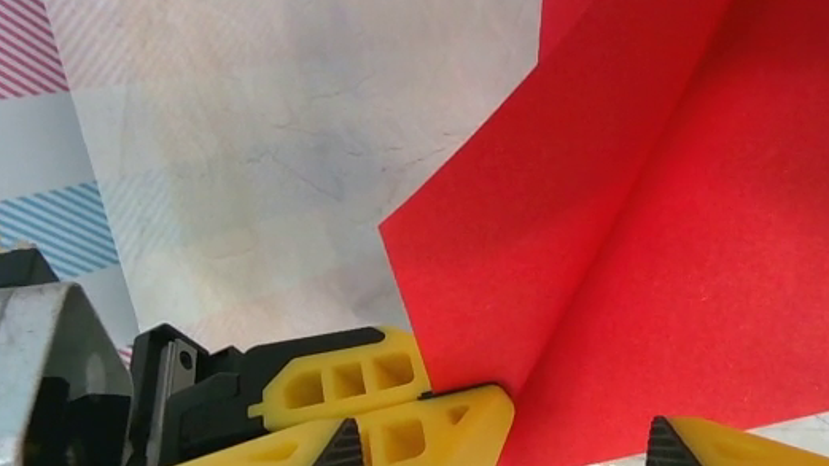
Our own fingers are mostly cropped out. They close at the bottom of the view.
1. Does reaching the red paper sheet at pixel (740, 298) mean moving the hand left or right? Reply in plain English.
To line up with the red paper sheet at pixel (740, 298), the gripper must shift right.
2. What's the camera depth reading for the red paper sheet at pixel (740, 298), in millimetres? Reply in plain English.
The depth of the red paper sheet at pixel (740, 298) is 137 mm.
